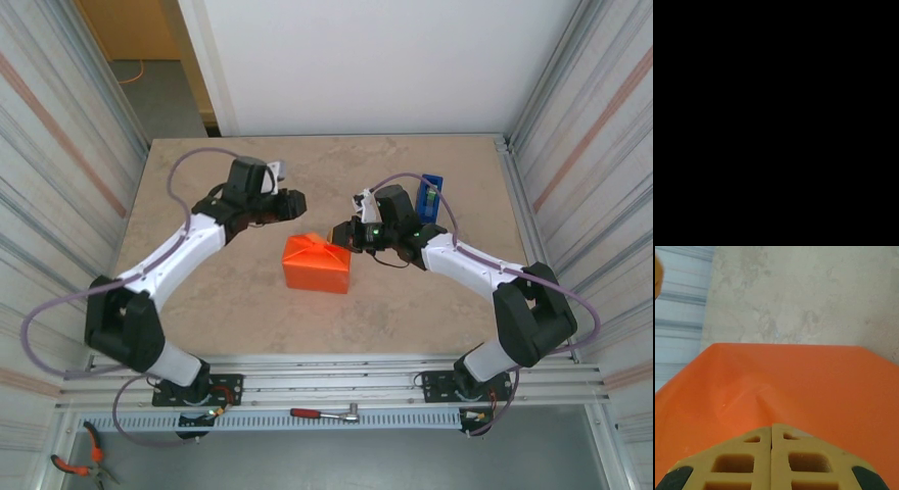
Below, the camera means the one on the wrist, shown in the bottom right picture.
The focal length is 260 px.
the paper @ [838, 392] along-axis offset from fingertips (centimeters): 4.5
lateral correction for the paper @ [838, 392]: right
